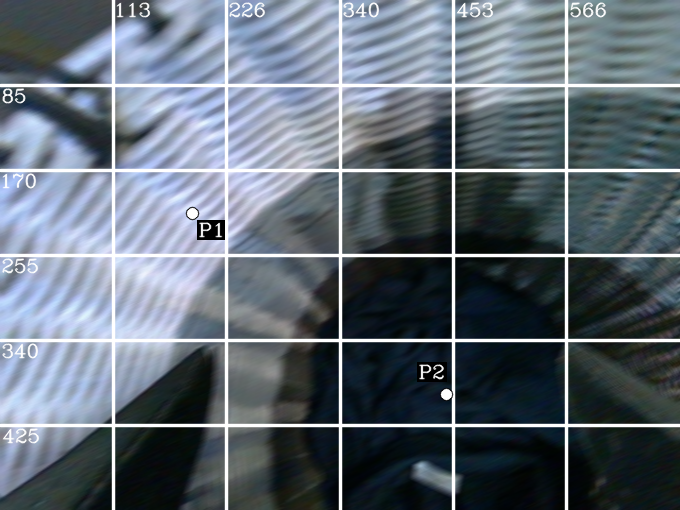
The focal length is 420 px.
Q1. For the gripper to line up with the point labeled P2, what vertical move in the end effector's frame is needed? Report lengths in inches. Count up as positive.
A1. -8.5

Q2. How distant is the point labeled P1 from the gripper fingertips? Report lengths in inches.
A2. 5.8

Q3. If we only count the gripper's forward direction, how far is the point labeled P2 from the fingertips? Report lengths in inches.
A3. 7.2

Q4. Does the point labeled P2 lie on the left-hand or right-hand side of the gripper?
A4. right

